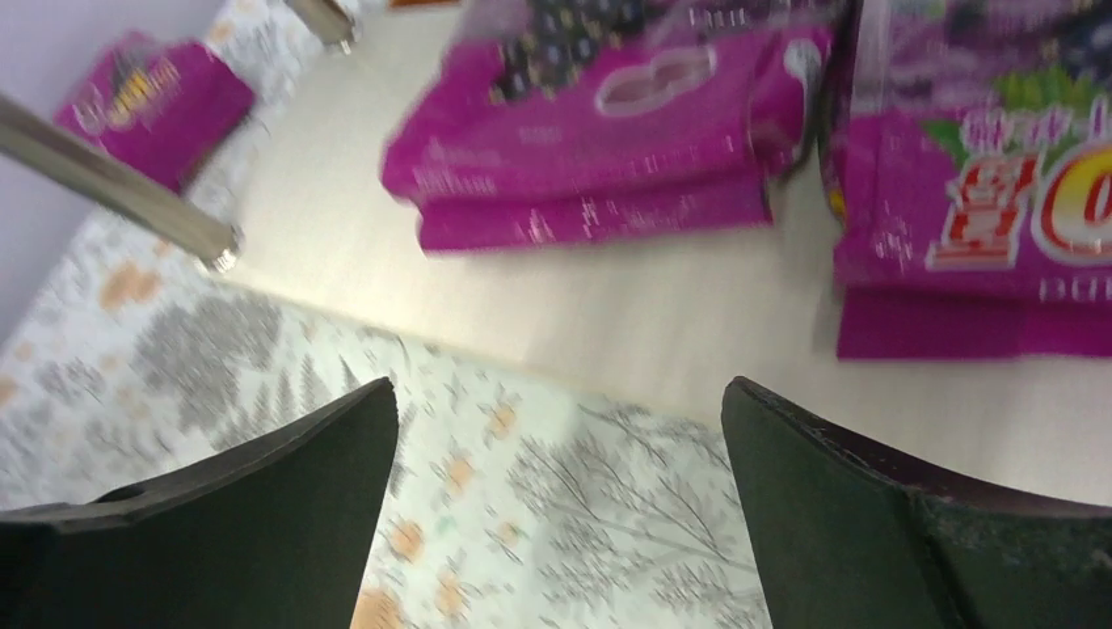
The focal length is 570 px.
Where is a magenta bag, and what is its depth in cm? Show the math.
Location: (603, 125)
Edge pixels: (404, 125), (803, 125)
Apparent span = 803 - 404 = 399 px
Real span ≈ 13.4 cm
Depth = focal length * real span / apparent span = 570 * 13.4 / 399 = 19.1 cm
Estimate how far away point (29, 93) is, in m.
0.535
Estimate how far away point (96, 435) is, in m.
0.419
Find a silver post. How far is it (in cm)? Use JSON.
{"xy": [39, 144], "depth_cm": 24.7}
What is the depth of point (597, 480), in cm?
26.0
